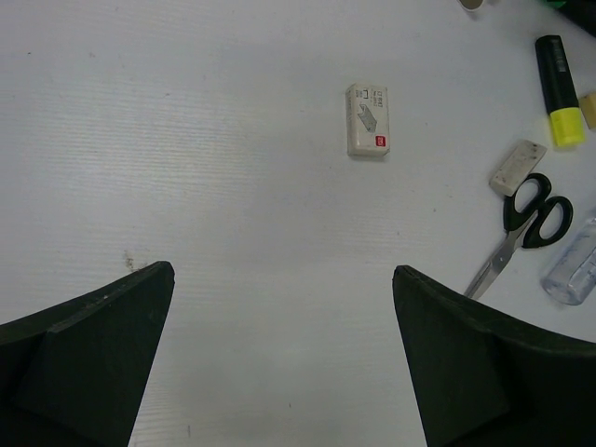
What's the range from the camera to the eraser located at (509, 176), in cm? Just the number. 30.6
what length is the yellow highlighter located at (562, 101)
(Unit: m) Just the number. 0.106
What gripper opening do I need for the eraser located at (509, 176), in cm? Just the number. 2.1
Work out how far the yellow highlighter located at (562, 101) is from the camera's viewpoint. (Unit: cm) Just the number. 32.6
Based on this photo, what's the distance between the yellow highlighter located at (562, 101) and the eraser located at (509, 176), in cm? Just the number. 9.5
